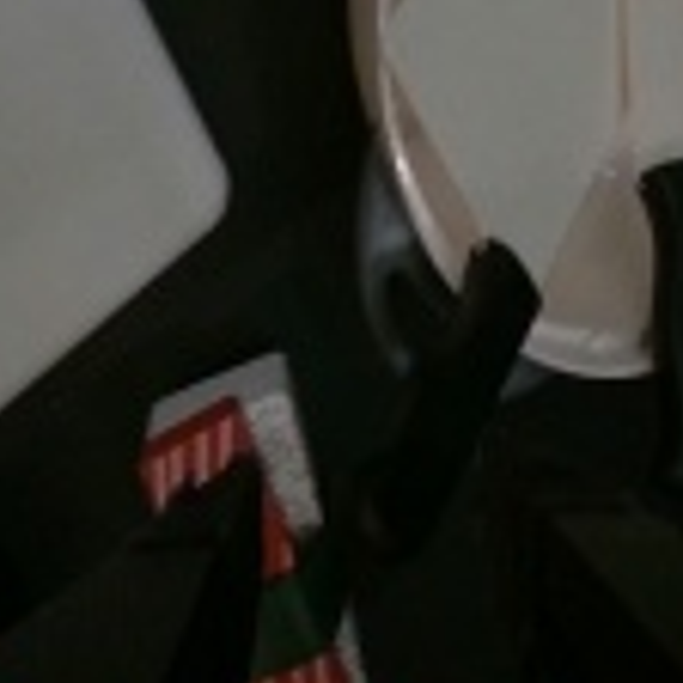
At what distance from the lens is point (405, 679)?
0.278 m

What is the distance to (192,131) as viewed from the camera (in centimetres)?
22.8

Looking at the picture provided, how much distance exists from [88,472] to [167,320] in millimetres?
37

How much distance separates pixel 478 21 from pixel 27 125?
10.6 cm

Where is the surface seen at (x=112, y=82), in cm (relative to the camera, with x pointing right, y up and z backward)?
(-5.3, 4.5, -22.1)

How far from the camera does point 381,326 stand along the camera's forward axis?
0.810 feet

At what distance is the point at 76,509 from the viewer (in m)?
0.245

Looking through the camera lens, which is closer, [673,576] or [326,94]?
[673,576]

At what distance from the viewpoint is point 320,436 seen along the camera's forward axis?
0.253 meters

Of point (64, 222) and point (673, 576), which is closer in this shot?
point (673, 576)

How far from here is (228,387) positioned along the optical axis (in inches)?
9.31

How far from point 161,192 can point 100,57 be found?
2.7 cm

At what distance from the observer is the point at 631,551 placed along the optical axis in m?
0.103

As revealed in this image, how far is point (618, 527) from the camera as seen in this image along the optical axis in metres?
0.109

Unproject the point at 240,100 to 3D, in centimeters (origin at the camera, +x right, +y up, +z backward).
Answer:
(-2.4, 4.3, -23.0)

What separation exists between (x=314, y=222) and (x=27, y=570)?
10.1 cm

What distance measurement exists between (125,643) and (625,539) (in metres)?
0.055

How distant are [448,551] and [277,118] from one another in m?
0.104

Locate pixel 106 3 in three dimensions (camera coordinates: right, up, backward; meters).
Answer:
(-0.053, 0.057, -0.217)

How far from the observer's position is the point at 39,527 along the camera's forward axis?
24.4 cm
